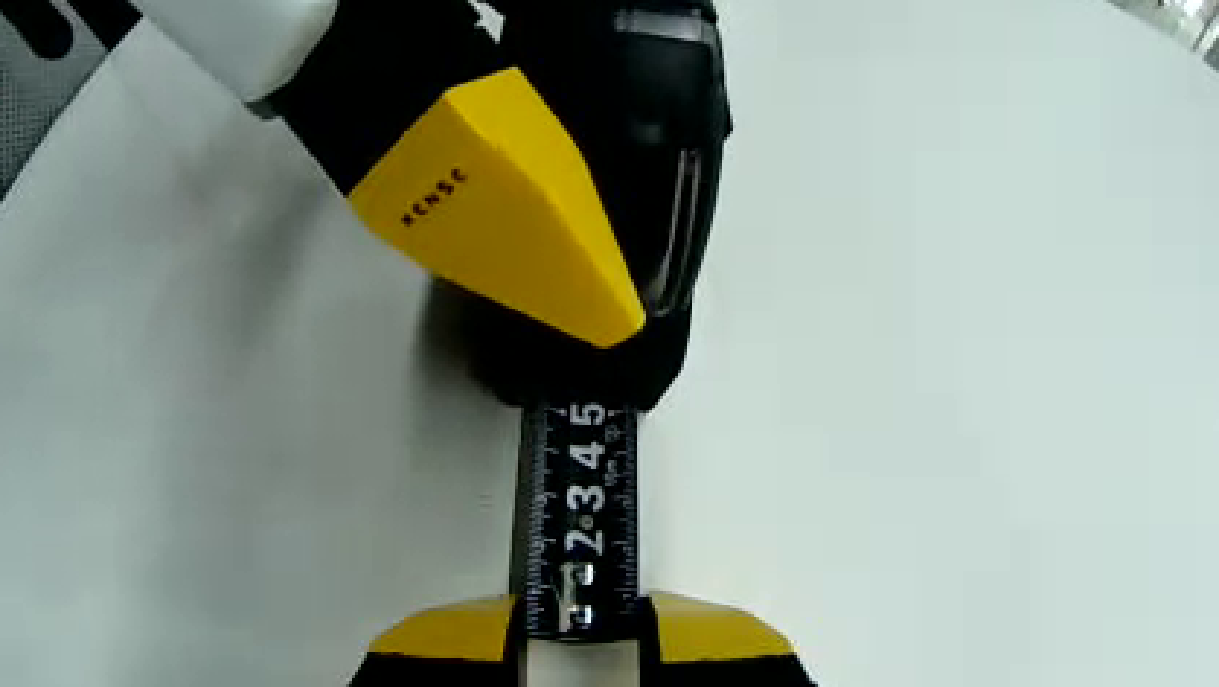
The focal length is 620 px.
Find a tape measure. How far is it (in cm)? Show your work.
Pixel: (580, 507)
Edge pixels: (516, 522), (635, 522)
Apparent size = 635 - 516 = 119 px
Real size ≈ 2.5 cm
Distance = focal length × real size / apparent size = 620 × 2.5 / 119 = 13.0 cm
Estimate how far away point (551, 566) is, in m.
0.117
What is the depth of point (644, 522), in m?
0.138
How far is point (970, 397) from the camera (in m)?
0.158
